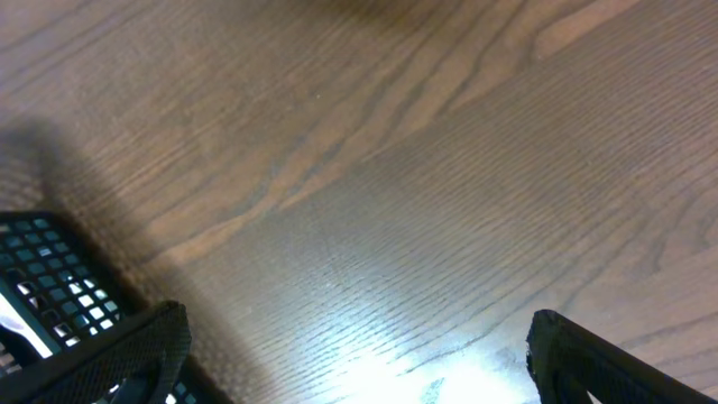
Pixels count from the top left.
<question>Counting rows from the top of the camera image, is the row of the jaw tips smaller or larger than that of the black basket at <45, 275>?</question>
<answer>larger</answer>
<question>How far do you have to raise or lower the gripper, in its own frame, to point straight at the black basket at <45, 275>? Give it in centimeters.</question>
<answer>8.5 centimeters down</answer>
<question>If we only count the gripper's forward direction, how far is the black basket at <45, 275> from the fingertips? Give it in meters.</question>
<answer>~0.139 meters</answer>
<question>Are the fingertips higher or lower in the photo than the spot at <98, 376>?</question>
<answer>higher</answer>
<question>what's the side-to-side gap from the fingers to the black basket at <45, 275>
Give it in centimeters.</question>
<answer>22.3 centimeters to the left</answer>
